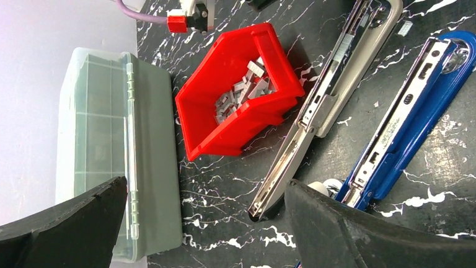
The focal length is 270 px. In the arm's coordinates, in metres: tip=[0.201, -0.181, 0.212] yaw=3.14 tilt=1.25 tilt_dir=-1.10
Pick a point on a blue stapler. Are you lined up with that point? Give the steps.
Blue stapler: at (444, 65)
Going straight down, the gripper lands at: (355, 184)
Gap right in the image ≈ 0.073 m
Gap up in the image ≈ 0.093 m
Image right, in the arm's axes = (cos(yaw), sin(yaw)) = (cos(3.14), sin(3.14)) = (-1.000, 0.002)
Image up, in the arm's axes = (-sin(yaw), cos(yaw)) = (-0.002, -1.000)
Move = gap right × image right + gap up × image up = 0.073 × (-1.000, 0.002) + 0.093 × (-0.002, -1.000) = (-0.073, -0.093) m
New position = tip + move = (0.201, -0.181) + (-0.073, -0.093) = (0.128, -0.274) m
Length of the move = √((-0.073)² + (-0.093)²) = 0.118 m
Lined up (within 0.02 m)? 0.118 ≥ 0.02, so no
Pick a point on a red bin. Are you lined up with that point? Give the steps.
Red bin: at (249, 43)
Going straight down, the gripper lands at: (355, 184)
Gap right in the image ≈ -0.119 m
Gap up in the image ≈ 0.192 m
Image right, in the arm's axes = (cos(yaw), sin(yaw)) = (cos(3.14), sin(3.14)) = (-1.000, 0.002)
Image up, in the arm's axes = (-sin(yaw), cos(yaw)) = (-0.002, -1.000)
Move = gap right × image right + gap up × image up = -0.119 × (-1.000, 0.002) + 0.192 × (-0.002, -1.000) = (0.119, -0.192) m
New position = tip + move = (0.201, -0.181) + (0.119, -0.192) = (0.320, -0.373) m
Length of the move = √(0.119² + (-0.192)²) = 0.226 m
Lined up (within 0.02 m)? 0.226 ≥ 0.02, so no
